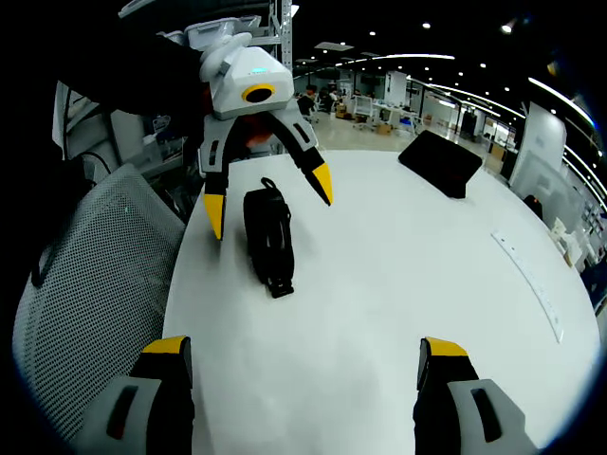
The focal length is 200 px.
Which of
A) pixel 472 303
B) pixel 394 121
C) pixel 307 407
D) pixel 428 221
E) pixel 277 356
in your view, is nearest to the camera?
pixel 307 407

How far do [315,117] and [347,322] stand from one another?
4.875 metres

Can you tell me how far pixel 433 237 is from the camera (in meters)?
0.267

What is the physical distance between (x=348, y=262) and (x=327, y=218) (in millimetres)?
86

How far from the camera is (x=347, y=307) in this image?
0.193m

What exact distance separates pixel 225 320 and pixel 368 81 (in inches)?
252.54

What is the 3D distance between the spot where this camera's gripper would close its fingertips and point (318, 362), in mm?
54

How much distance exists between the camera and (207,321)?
177 millimetres

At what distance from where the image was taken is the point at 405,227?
283 mm

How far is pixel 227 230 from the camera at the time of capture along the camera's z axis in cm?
28.0

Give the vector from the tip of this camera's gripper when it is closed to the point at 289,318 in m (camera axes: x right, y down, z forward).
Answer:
(-0.019, 0.015, 0.059)

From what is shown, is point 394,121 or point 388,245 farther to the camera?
point 394,121

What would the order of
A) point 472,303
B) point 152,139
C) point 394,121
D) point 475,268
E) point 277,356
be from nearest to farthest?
point 277,356, point 472,303, point 475,268, point 152,139, point 394,121

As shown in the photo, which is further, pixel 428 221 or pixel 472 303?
pixel 428 221

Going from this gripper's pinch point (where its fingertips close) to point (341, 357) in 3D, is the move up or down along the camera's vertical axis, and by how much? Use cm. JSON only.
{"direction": "down", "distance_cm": 4.3}

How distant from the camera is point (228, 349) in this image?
0.520 feet

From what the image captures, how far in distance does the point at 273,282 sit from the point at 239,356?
8.6 centimetres

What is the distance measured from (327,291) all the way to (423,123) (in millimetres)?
5823

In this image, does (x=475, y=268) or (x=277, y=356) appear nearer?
(x=277, y=356)

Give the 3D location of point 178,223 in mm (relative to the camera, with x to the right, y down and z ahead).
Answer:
(-233, -31, 318)

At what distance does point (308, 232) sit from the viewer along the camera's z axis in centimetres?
27.2

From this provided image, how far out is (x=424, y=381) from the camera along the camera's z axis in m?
0.064

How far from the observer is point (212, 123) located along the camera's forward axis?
0.552ft

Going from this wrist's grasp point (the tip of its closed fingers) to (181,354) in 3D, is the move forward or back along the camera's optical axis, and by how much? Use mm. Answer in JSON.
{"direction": "back", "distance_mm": 48}

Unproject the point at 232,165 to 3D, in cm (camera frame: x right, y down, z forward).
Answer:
(-20.1, -20.7, 50.7)

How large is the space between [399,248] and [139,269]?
0.353 m

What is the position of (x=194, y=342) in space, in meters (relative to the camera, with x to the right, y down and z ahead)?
(-0.110, 0.102, 0.159)
